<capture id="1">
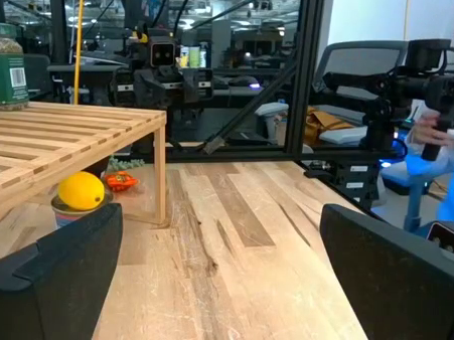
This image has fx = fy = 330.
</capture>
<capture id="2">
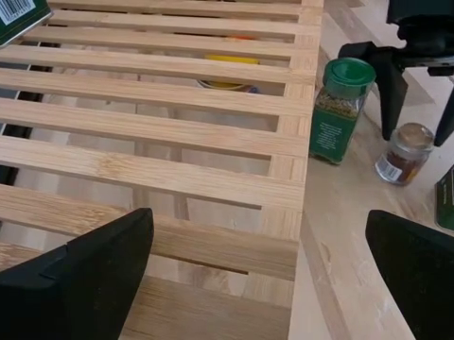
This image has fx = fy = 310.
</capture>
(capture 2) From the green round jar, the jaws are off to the left as seen in the photo.
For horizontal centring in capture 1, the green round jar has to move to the right.
